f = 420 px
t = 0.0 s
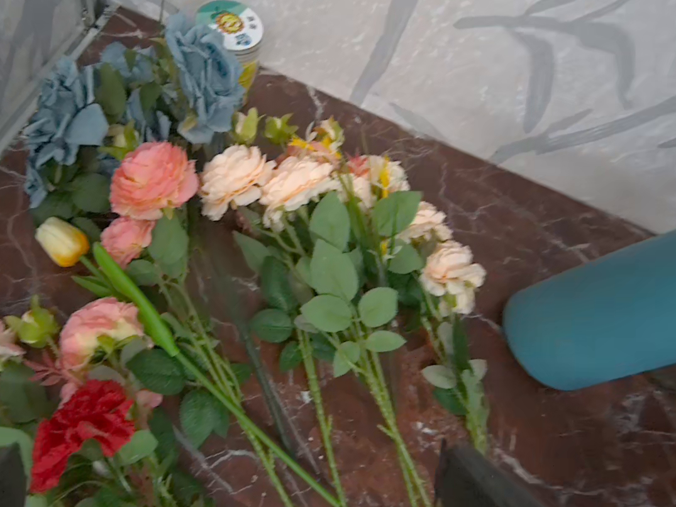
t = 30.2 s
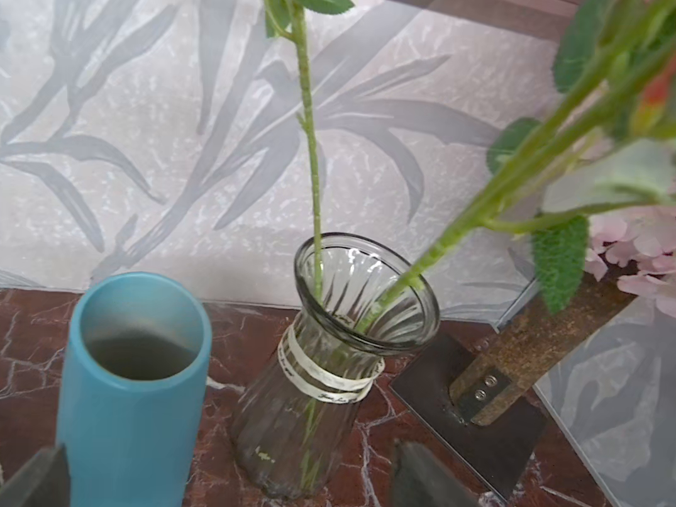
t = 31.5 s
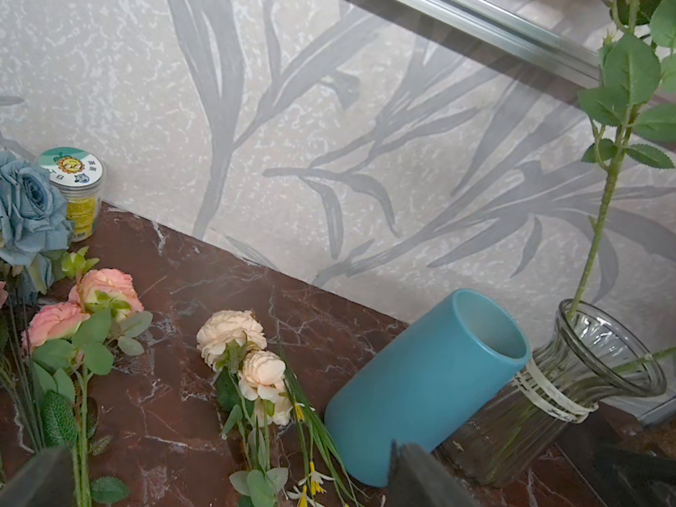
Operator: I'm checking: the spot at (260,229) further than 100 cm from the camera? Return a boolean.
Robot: false
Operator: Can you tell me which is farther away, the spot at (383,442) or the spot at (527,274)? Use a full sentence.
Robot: Between the spot at (383,442) and the spot at (527,274), the one lying at greater depth is the spot at (527,274).
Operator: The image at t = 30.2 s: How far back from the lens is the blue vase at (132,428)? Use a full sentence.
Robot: In camera coordinates, the blue vase at (132,428) has a depth of 19 cm.
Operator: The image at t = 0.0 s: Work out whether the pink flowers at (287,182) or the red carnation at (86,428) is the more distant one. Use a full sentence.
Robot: Of the pair the pink flowers at (287,182) and the red carnation at (86,428), the one farther out is the pink flowers.
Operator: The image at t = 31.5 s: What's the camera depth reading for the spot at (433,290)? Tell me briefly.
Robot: The spot at (433,290) is at a depth of 72 cm.
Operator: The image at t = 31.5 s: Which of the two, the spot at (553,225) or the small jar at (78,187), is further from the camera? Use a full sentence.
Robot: As for the spot at (553,225) and the small jar at (78,187), the farther away is the spot at (553,225).
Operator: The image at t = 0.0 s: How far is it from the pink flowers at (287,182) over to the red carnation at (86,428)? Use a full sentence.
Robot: The distance separating the pink flowers at (287,182) and the red carnation at (86,428) is roughly 23 cm.
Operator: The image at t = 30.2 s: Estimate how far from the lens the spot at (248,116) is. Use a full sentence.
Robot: The camera is separated from the spot at (248,116) by 41 cm.
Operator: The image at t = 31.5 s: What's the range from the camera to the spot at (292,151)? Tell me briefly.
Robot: The camera depth at the spot at (292,151) is 57 cm.
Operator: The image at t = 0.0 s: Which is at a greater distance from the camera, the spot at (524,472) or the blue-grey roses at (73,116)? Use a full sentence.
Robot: Given the spot at (524,472) and the blue-grey roses at (73,116), the farther one from the lens is the spot at (524,472).
